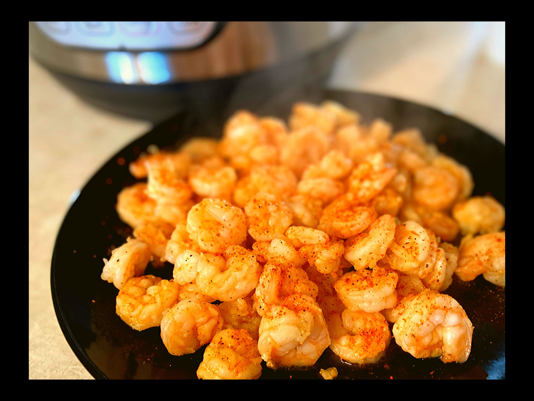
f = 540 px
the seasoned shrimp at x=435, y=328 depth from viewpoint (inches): 11.0
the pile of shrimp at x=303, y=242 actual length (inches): 8.9
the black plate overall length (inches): 10.3
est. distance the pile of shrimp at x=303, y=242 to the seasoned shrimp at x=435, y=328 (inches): 3.2
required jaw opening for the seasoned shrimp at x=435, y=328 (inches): 1.3
